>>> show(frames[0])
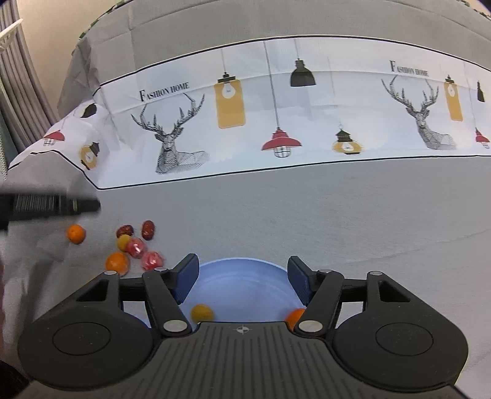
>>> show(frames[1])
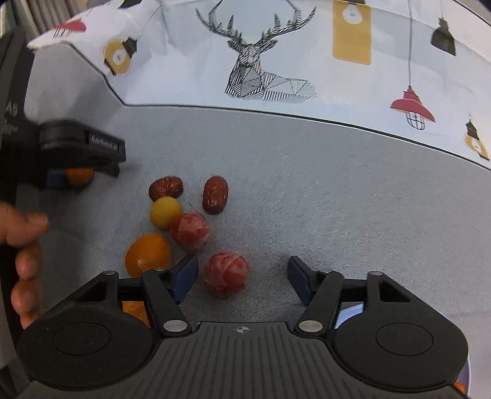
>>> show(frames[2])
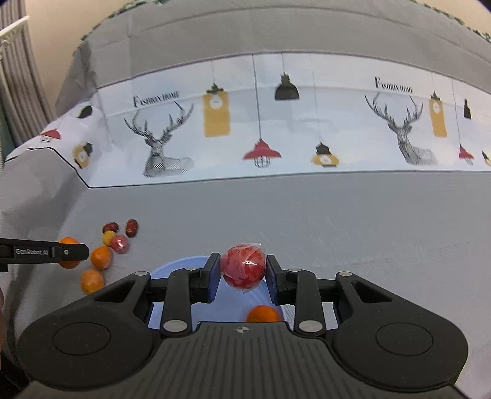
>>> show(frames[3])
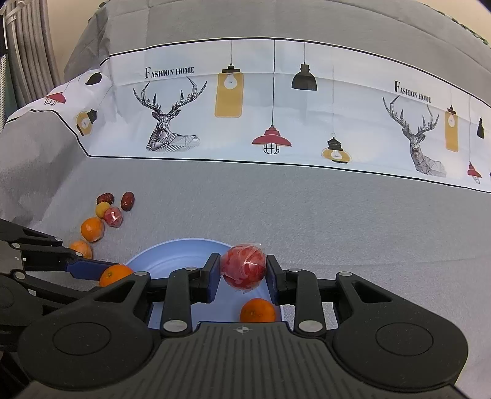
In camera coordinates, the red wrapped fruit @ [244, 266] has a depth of 12.7 cm.
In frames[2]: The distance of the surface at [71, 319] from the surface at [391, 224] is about 40.5 cm.
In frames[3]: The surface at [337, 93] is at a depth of 44.3 cm.
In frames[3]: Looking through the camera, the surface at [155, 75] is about 47.6 cm away.
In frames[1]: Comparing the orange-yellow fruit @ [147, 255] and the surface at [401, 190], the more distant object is the surface at [401, 190].
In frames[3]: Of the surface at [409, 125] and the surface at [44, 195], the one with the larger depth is the surface at [409, 125].
